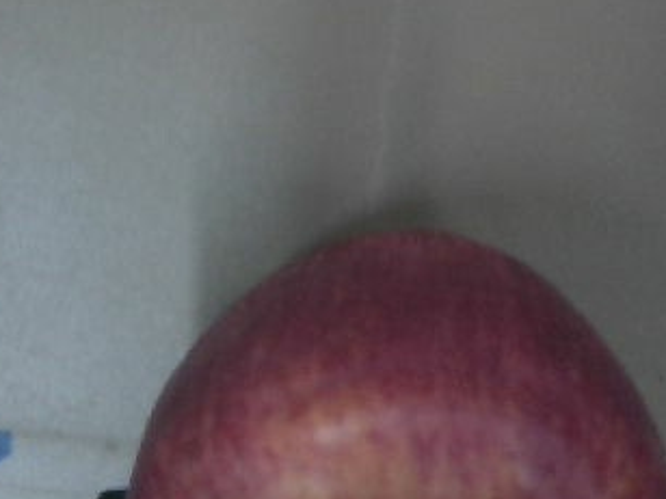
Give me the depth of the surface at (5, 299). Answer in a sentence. It's about 0.17 metres away.
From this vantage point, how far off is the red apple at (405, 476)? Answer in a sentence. Its depth is about 0.12 metres.
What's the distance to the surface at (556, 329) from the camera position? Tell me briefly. Looks like 0.14 metres.
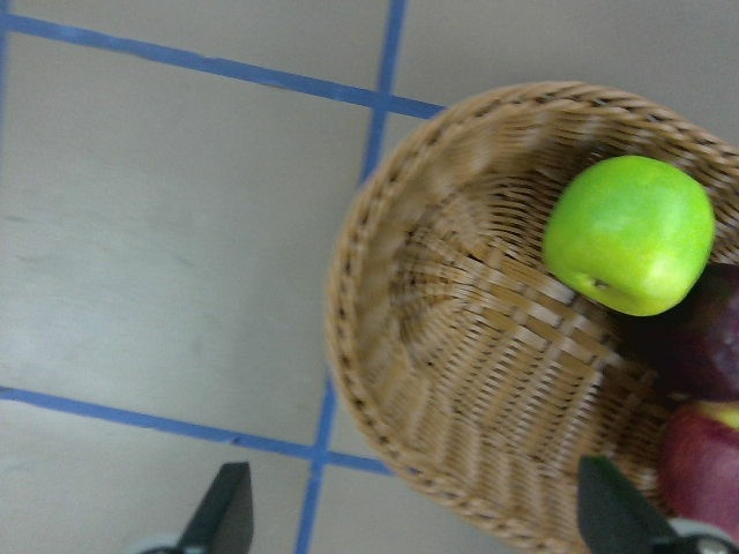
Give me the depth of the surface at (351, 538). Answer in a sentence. It's about 0.37 metres away.
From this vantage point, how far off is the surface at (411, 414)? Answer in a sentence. Its depth is about 0.32 metres.
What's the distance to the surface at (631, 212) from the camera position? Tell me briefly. Looks like 0.27 metres.
